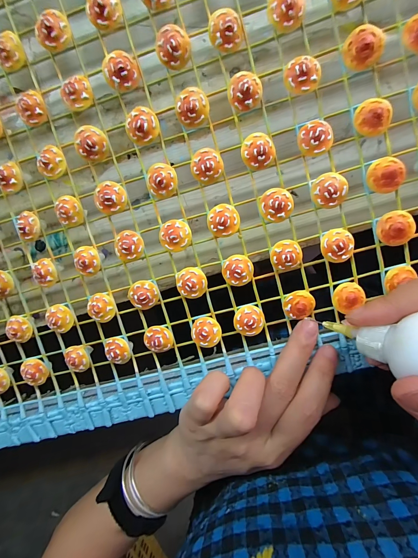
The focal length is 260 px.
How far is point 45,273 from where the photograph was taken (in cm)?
17.1

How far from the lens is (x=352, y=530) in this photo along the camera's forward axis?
145mm

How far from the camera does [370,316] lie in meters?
0.124

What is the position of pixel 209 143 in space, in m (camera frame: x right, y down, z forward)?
(0.000, -0.098, 0.187)

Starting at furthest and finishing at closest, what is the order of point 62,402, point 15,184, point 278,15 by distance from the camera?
1. point 62,402
2. point 15,184
3. point 278,15

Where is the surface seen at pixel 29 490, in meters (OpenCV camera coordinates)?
(-0.904, 1.065, 1.304)

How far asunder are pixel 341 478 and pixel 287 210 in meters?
0.182

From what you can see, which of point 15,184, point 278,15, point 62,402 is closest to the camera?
point 278,15

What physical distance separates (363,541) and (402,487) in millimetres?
42

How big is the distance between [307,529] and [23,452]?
1614 mm

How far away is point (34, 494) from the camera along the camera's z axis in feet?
4.350

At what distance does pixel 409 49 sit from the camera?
0.457 feet

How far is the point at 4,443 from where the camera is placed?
0.658ft

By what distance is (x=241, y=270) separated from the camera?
160 millimetres

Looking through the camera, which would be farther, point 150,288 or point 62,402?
point 62,402

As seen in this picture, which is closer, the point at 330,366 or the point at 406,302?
the point at 406,302

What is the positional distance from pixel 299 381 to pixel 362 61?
183mm

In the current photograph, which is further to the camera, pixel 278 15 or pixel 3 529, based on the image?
pixel 3 529

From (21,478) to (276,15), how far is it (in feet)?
6.071

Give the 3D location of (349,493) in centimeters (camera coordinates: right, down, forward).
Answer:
(9.0, 13.7, 16.5)

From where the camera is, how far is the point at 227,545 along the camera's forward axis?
0.152 m

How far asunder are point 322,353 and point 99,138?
19.1 centimetres

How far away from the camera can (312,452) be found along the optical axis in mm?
218
